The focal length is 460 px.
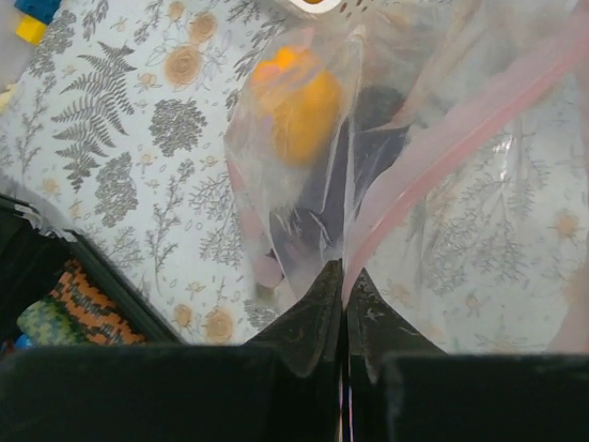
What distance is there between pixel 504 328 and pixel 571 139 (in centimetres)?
15.0

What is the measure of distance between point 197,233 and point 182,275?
4.1cm

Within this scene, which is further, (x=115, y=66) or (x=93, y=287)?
(x=115, y=66)

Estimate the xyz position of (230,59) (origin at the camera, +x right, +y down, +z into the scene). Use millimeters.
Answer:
(-59, -151, 438)

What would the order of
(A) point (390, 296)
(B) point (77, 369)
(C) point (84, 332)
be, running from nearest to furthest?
(B) point (77, 369) → (A) point (390, 296) → (C) point (84, 332)

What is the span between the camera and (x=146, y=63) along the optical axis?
0.475 metres

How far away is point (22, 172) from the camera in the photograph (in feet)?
1.736

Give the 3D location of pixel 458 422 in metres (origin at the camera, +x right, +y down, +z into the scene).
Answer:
(0.011, 0.014, 0.030)

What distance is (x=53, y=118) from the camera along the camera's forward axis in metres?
0.518

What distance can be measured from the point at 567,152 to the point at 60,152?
0.486 m

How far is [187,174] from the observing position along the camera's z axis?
44.8cm

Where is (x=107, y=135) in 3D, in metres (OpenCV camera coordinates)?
(-0.187, -0.087, 0.488)

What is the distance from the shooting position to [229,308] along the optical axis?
422 mm

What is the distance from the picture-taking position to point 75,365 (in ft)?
0.118

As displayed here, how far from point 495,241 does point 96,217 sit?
38.1 cm

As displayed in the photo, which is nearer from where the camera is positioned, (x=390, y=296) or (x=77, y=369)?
(x=77, y=369)

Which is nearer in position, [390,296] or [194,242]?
[390,296]

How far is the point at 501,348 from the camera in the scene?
0.331 meters

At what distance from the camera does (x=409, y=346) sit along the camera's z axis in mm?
80

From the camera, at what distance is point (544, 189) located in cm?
32.5

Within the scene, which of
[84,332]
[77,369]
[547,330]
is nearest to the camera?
[77,369]

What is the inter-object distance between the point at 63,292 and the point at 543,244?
412 millimetres

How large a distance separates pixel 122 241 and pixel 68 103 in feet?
0.537
